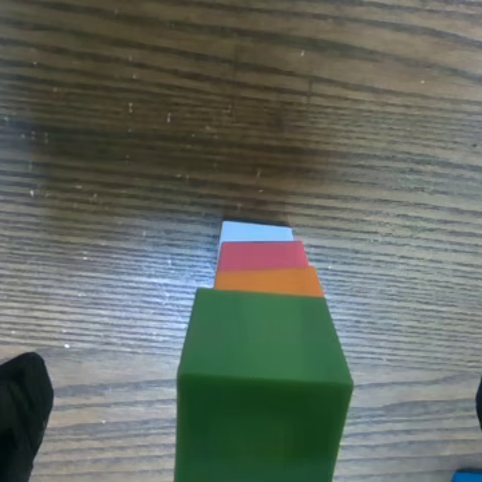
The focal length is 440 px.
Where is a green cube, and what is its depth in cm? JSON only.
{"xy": [265, 383], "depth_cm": 7.5}
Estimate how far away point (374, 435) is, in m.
0.201
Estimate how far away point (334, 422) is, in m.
0.078
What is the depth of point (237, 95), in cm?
14.6
